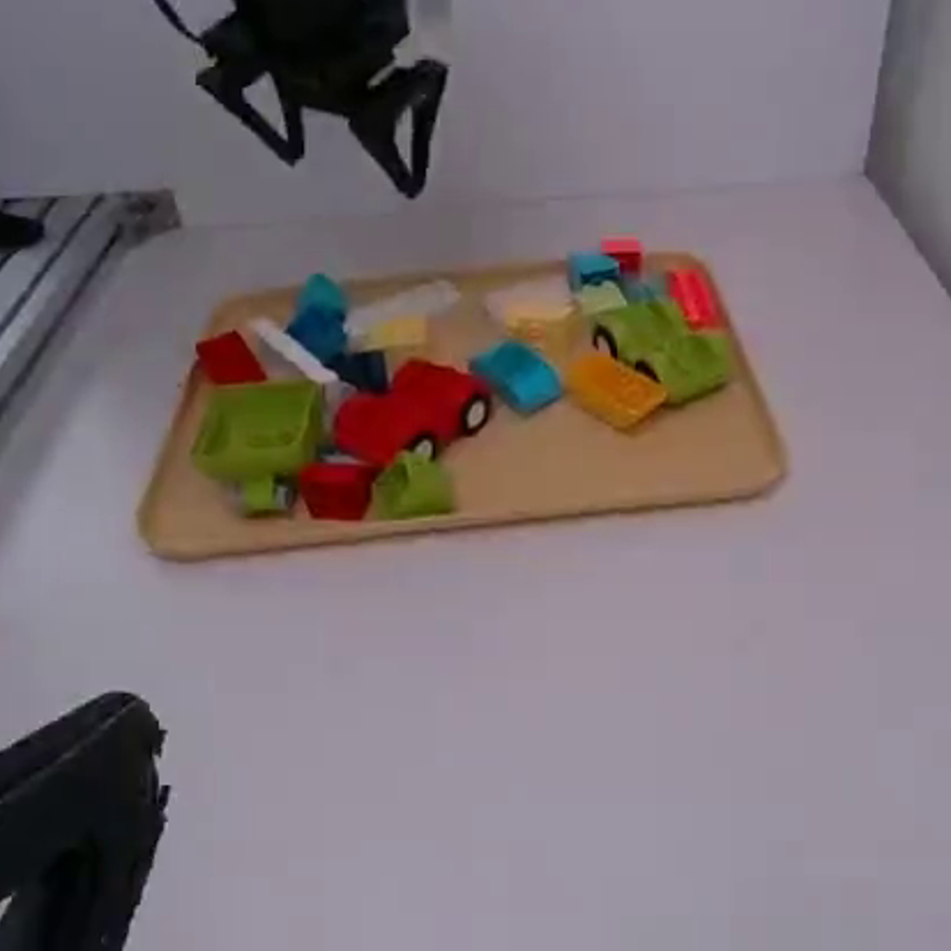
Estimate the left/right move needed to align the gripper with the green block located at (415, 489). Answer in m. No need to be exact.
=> 0.10 left
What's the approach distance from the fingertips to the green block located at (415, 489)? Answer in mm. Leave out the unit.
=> 363
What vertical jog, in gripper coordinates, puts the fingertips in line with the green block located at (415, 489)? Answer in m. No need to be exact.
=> 0.19 down
